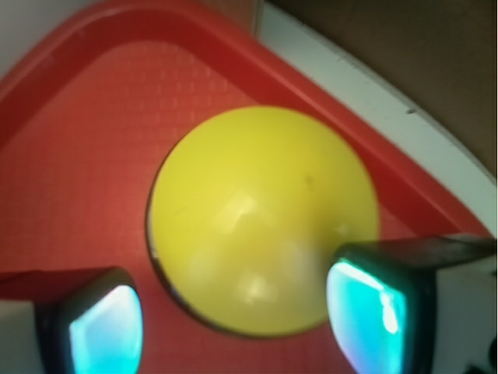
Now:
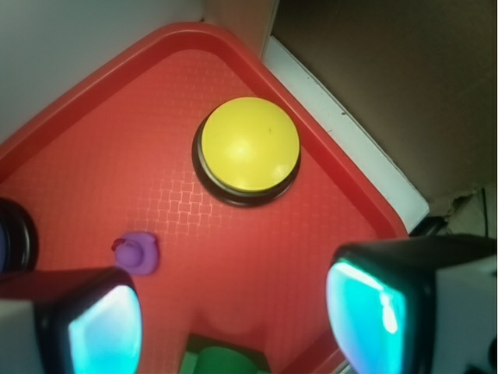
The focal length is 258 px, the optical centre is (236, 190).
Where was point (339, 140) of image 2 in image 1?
[414, 159]
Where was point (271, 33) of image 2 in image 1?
[266, 0]
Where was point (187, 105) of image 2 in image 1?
[133, 139]
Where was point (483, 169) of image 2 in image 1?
out of view
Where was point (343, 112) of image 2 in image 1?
[409, 110]
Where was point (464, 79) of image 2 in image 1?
out of view
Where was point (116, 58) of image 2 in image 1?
[4, 79]
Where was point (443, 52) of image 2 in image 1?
out of view
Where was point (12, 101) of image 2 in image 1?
out of view
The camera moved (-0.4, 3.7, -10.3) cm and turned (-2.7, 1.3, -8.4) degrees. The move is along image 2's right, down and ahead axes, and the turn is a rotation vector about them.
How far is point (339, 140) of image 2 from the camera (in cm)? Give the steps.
Match in image 1: (414, 159)
Lens distortion: too large to triangulate
Depth by eye ≈ 23.1 cm
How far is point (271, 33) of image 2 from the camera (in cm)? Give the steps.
Match in image 1: (266, 0)
Lens distortion: too large to triangulate
Depth by eye ≈ 24.3 cm
